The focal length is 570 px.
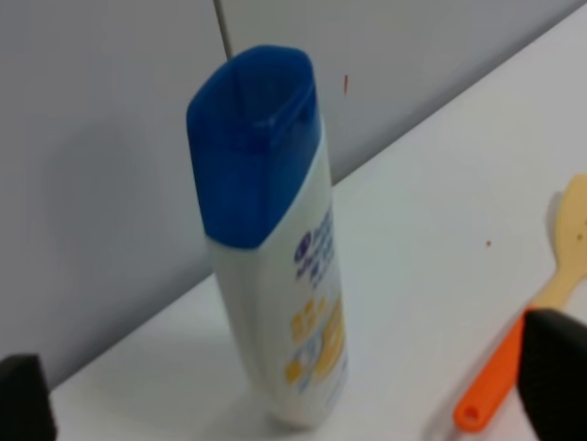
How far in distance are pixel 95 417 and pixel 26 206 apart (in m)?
0.109

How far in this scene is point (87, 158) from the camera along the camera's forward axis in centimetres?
29.5

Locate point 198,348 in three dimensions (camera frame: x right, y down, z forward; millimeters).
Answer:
(-50, 68, 306)

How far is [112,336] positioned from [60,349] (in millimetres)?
32

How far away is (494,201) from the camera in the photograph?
1.169ft

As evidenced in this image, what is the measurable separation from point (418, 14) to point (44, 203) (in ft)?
0.858

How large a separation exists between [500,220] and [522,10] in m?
0.222

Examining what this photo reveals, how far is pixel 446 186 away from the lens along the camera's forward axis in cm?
37.2

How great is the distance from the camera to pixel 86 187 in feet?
0.989

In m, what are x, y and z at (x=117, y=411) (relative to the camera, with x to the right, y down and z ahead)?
(-0.087, 0.094, 0.287)

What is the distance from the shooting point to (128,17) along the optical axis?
273mm

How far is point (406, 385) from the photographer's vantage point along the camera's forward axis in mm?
273

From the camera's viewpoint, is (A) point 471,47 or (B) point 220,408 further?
(A) point 471,47

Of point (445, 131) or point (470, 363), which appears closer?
point (470, 363)

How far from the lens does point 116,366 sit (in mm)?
306

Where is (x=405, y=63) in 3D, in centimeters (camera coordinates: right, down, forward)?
(7.8, -11.0, 40.3)

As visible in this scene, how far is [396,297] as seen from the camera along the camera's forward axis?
1.024 feet

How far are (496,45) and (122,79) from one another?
12.42 inches

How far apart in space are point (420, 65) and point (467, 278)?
174mm

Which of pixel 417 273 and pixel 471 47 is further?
pixel 471 47

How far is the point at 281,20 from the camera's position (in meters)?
0.314
